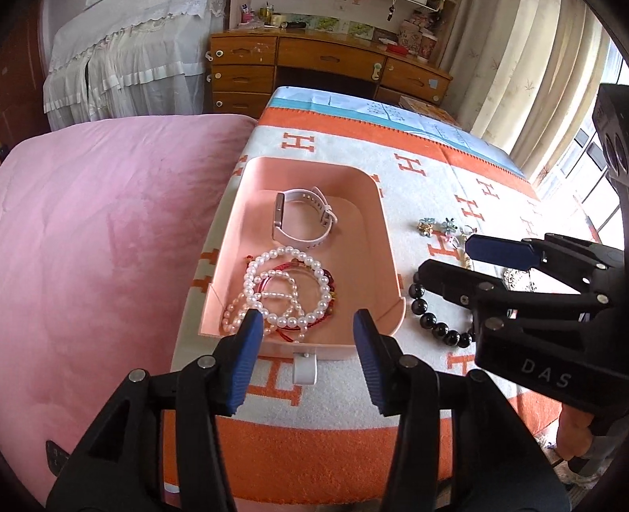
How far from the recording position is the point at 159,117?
55.8 cm

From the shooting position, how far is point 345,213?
0.260 metres

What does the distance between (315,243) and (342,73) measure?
108.4 cm

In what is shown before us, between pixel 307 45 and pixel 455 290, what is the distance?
46.51 inches

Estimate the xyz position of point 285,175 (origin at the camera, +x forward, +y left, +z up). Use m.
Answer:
(0.245, 0.030, 0.083)

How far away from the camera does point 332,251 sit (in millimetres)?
230

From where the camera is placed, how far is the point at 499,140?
621 millimetres

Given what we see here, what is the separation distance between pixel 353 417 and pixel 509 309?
14.1 centimetres

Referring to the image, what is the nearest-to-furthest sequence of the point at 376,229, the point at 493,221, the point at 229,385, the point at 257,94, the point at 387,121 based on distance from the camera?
the point at 229,385
the point at 376,229
the point at 493,221
the point at 387,121
the point at 257,94

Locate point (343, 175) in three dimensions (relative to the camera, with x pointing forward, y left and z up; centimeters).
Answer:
(24.4, -3.1, 8.3)

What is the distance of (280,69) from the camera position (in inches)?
36.32

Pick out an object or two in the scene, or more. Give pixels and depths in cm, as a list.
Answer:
- pink tray [389,253]: 18.4 cm

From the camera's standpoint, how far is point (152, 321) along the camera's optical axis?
0.286 meters

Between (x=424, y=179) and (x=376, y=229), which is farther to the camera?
(x=424, y=179)

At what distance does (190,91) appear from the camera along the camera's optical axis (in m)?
0.945

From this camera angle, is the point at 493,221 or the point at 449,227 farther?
the point at 493,221

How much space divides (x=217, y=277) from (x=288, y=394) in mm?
100

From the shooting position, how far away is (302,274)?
209 millimetres
